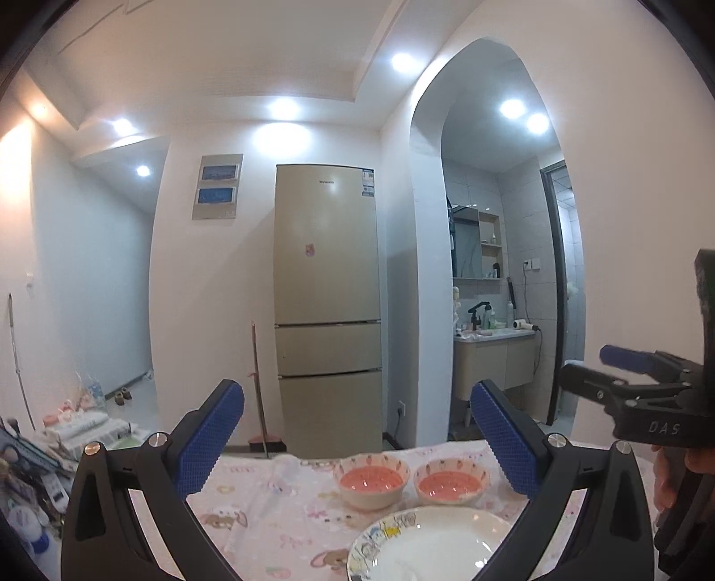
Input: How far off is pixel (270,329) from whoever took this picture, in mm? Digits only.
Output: 1660
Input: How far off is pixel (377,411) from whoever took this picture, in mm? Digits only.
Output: 1350
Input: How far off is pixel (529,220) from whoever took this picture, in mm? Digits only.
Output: 1970
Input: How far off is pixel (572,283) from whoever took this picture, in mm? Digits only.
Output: 2526
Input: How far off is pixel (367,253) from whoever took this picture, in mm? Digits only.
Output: 1352
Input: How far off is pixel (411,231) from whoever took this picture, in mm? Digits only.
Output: 1558
